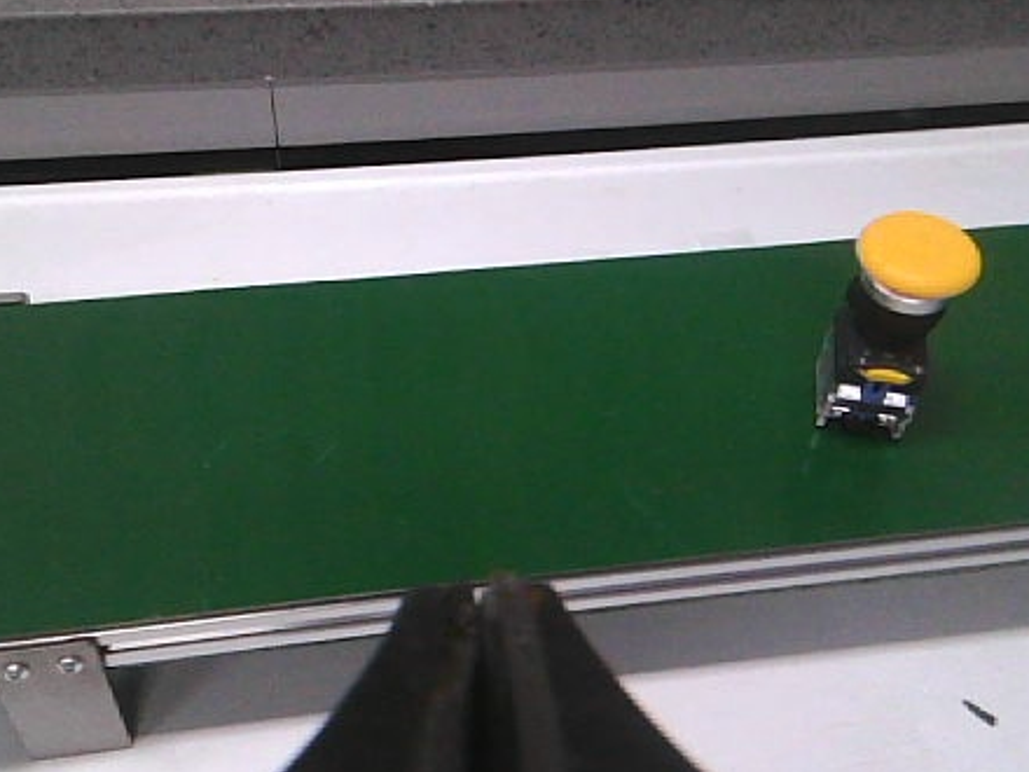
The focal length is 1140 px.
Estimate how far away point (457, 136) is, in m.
0.618
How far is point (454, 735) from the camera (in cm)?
8.6
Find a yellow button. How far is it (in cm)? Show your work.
Pixel: (920, 256)
Endpoints: (859, 254), (978, 254)
Span in the image = 978 - 859 = 119 px
True span: about 3.6 cm
Distance = focal length * true span / span in the image = 1140 * 3.6 / 119 = 34.5 cm
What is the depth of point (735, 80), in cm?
61.7
